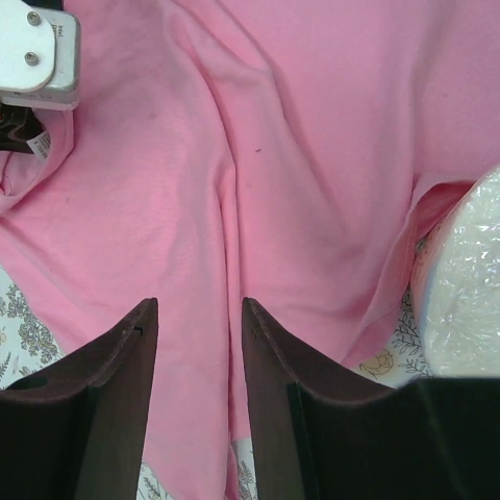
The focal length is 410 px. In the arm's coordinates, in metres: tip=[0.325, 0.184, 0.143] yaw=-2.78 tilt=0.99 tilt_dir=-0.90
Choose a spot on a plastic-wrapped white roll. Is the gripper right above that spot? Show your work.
Plastic-wrapped white roll: at (474, 273)
Spot straight below the gripper: (283, 293)
Gap right in the picture ≈ 0.089 m
Gap up in the picture ≈ 0.012 m
Picture right, in the arm's axes = (cos(yaw), sin(yaw)) = (cos(-2.78), sin(-2.78)) = (-0.935, -0.354)
Picture up, in the arm's axes = (-sin(yaw), cos(yaw)) = (0.354, -0.935)
Move = gap right × picture right + gap up × picture up = 0.089 × (-0.935, -0.354) + 0.012 × (0.354, -0.935) = (-0.079, -0.043) m
Target = tip + move = (0.325, 0.184) + (-0.079, -0.043) = (0.246, 0.141) m
Length of the move = √((-0.079)² + (-0.043)²) = 0.090 m
Lined up (within 0.02 m)? 0.090 ≥ 0.02, so no
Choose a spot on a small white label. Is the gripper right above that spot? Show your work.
Small white label: at (41, 145)
Spot straight below the gripper: (283, 293)
Gap right in the picture ≈ -0.182 m
Gap up in the picture ≈ 0.113 m
Picture right, in the arm's axes = (cos(yaw), sin(yaw)) = (cos(-2.78), sin(-2.78)) = (-0.935, -0.354)
Picture up, in the arm's axes = (-sin(yaw), cos(yaw)) = (0.354, -0.935)
Move = gap right × picture right + gap up × picture up = -0.182 × (-0.935, -0.354) + 0.113 × (0.354, -0.935) = (0.210, -0.041) m
Target = tip + move = (0.325, 0.184) + (0.210, -0.041) = (0.535, 0.143) m
Length of the move = √(0.210² + (-0.041)²) = 0.214 m
Lined up (within 0.02 m)? 0.214 ≥ 0.02, so no
